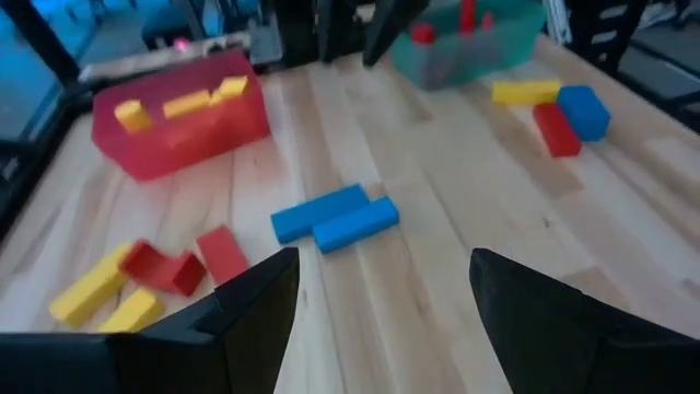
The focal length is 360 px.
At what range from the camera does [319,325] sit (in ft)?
0.88

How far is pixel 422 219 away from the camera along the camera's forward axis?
12.80 inches

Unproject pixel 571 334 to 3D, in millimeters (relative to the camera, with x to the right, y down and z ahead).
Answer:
(39, 24, 63)

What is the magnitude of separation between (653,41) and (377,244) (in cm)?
245.8

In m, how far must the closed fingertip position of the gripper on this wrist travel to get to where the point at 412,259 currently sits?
0.20

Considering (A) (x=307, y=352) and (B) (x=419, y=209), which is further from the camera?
(B) (x=419, y=209)

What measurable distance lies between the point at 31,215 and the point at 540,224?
532 mm

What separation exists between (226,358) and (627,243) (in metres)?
0.33

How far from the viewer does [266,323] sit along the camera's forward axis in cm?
7.6

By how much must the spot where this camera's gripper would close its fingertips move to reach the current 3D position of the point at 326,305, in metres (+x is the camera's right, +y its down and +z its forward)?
(-0.031, 0.064, 0.170)

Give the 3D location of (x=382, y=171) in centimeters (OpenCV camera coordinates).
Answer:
(3.0, -3.1, 37.4)

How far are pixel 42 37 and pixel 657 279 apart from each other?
289.4 cm

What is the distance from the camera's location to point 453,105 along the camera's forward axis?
437mm

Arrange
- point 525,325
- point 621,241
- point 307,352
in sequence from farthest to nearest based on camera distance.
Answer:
point 621,241
point 307,352
point 525,325

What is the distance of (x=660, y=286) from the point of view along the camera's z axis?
0.26 metres

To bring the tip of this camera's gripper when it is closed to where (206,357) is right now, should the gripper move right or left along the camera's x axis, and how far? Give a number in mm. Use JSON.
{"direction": "left", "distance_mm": 31}

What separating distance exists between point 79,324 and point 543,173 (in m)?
0.44

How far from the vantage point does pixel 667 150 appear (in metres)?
0.34

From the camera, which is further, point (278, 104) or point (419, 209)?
point (278, 104)

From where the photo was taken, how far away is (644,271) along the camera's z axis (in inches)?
10.43

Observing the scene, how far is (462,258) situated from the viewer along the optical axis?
0.29 m

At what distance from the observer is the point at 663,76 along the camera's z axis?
5.561 feet

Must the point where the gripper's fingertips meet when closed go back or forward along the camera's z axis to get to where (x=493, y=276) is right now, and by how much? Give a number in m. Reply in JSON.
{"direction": "back", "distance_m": 0.020}

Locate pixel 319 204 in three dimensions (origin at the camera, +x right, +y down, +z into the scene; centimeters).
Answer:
(-3.1, 0.3, 33.4)

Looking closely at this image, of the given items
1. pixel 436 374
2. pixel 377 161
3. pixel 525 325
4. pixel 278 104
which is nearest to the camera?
pixel 525 325

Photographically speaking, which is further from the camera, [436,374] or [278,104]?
[278,104]

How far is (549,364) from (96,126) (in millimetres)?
467
